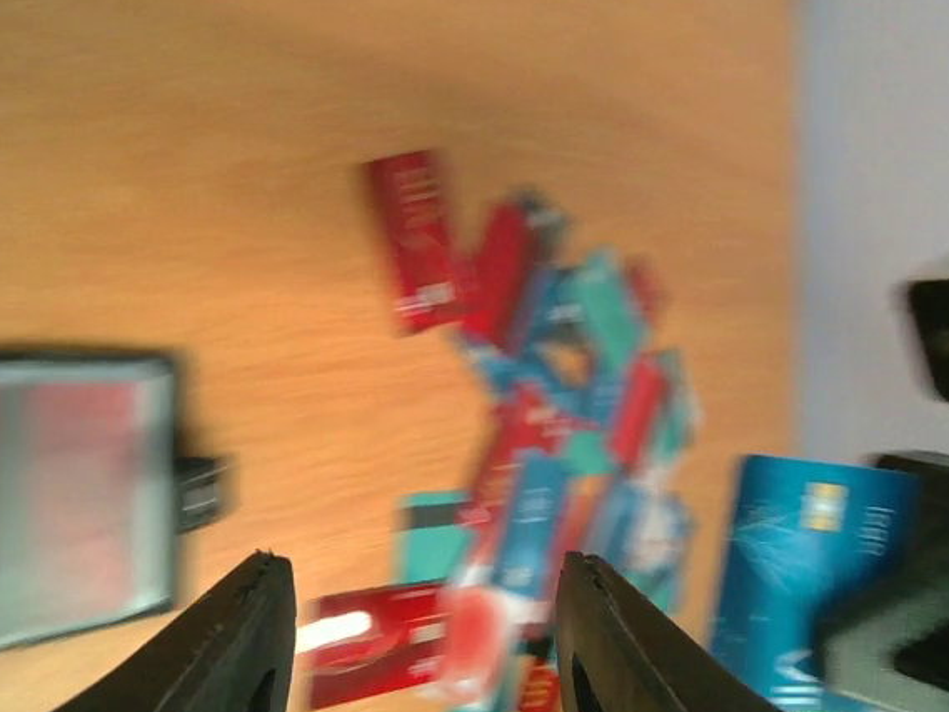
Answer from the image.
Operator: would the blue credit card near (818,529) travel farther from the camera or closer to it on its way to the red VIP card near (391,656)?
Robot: farther
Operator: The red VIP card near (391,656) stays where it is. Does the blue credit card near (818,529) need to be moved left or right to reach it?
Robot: left
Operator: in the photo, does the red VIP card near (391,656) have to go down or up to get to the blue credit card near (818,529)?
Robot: up
